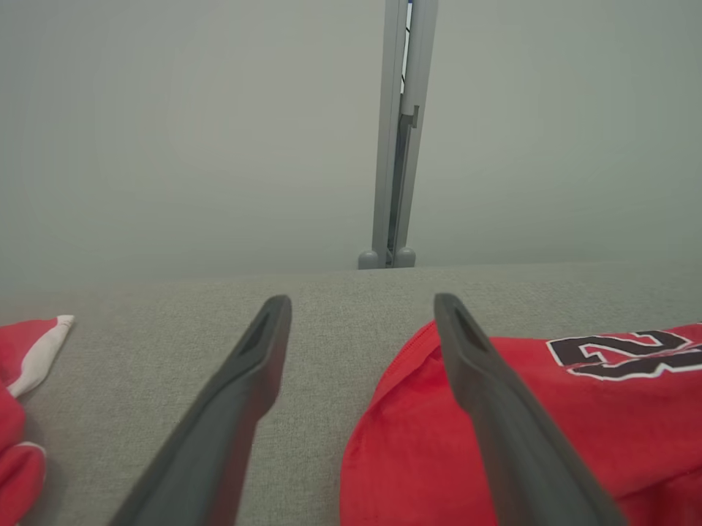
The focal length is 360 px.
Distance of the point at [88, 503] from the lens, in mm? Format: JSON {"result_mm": 187}
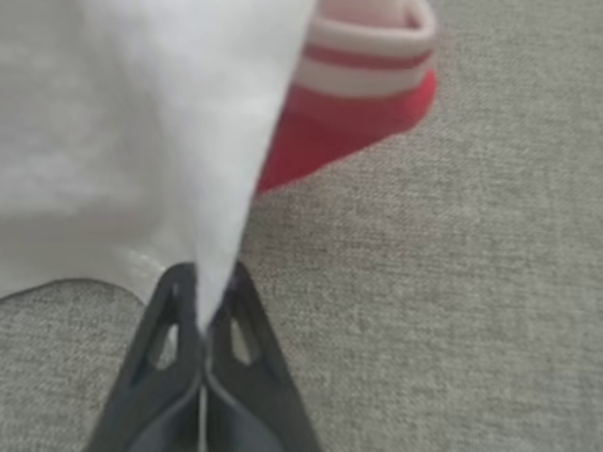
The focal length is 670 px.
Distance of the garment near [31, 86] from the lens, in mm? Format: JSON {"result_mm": 85}
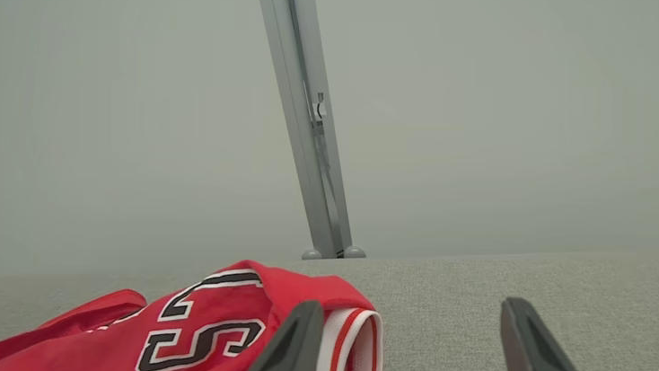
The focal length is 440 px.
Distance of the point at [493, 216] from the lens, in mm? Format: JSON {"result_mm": 702}
